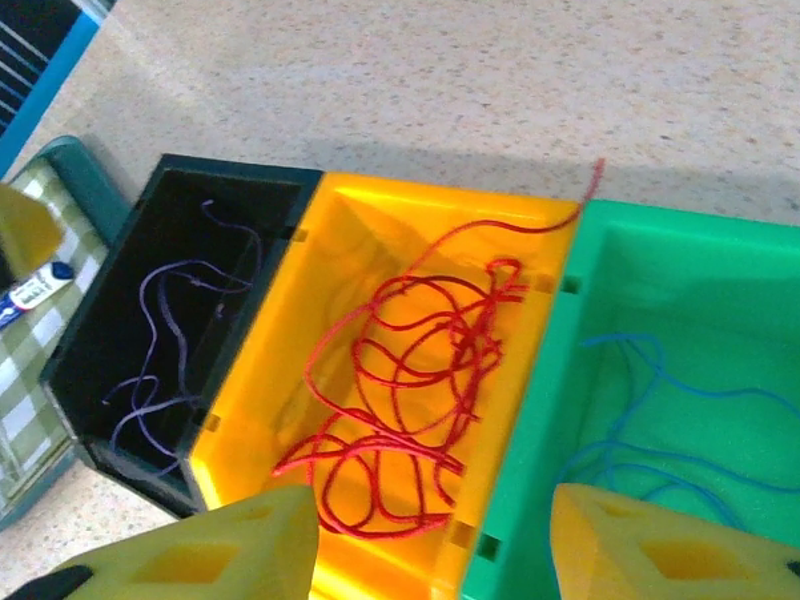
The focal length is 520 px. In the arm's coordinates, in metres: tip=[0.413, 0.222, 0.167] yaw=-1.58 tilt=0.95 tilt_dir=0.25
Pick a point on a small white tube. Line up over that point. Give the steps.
Small white tube: pixel (31, 293)
Spot straight below the gripper: (517, 532)
Gap right in the image ≈ -0.368 m
Gap up in the image ≈ 0.180 m
Image right, in the arm's axes = (cos(yaw), sin(yaw)) = (cos(-1.58), sin(-1.58)) = (-0.009, -1.000)
Image up, in the arm's axes = (-sin(yaw), cos(yaw)) = (1.000, -0.009)
Move = gap right × image right + gap up × image up = -0.368 × (-0.009, -1.000) + 0.180 × (1.000, -0.009) = (0.183, 0.366) m
Target = tip + move = (0.413, 0.222) + (0.183, 0.366) = (0.596, 0.588) m
Distance to move = √(0.183² + 0.366²) = 0.409 m
Lined up before the move (within 0.02 m)? 0.409 ≥ 0.02, so no
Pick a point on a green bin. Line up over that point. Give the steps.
Green bin: pixel (636, 260)
Spot straight below the gripper: (517, 532)
Gap right in the image ≈ 0.050 m
Gap up in the image ≈ 0.093 m
Image right, in the arm's axes = (cos(yaw), sin(yaw)) = (cos(-1.58), sin(-1.58)) = (-0.009, -1.000)
Image up, in the arm's axes = (-sin(yaw), cos(yaw)) = (1.000, -0.009)
Move = gap right × image right + gap up × image up = 0.050 × (-0.009, -1.000) + 0.093 × (1.000, -0.009) = (0.093, -0.051) m
Target = tip + move = (0.413, 0.222) + (0.093, -0.051) = (0.506, 0.171) m
Distance to move = √(0.093² + (-0.051)²) = 0.106 m
Lined up before the move (within 0.02 m)? 0.106 ≥ 0.02, so no
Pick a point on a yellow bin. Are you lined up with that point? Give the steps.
Yellow bin: pixel (265, 378)
Spot straight below the gripper: (517, 532)
Gap right in the image ≈ -0.107 m
Gap up in the image ≈ 0.065 m
Image right, in the arm's axes = (cos(yaw), sin(yaw)) = (cos(-1.58), sin(-1.58)) = (-0.009, -1.000)
Image up, in the arm's axes = (-sin(yaw), cos(yaw)) = (1.000, -0.009)
Move = gap right × image right + gap up × image up = -0.107 × (-0.009, -1.000) + 0.065 × (1.000, -0.009) = (0.066, 0.106) m
Target = tip + move = (0.413, 0.222) + (0.066, 0.106) = (0.479, 0.328) m
Distance to move = √(0.066² + 0.106²) = 0.125 m
Lined up (within 0.02 m)? 0.125 ≥ 0.02, so no
